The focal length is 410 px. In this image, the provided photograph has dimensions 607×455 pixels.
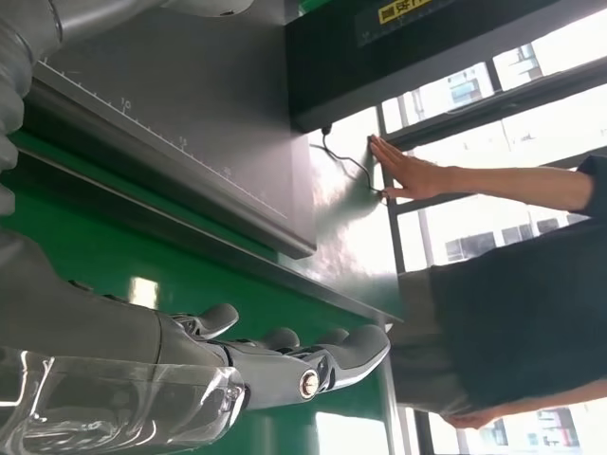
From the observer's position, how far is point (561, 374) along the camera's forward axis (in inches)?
25.60

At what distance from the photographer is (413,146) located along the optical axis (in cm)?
186.3

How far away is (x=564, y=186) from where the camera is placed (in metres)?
0.636

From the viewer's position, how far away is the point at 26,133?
216 mm

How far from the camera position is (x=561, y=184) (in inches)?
25.05

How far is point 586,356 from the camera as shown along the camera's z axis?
0.636m

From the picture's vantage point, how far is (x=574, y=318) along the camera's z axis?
25.46 inches

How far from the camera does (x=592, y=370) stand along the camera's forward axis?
0.633 metres
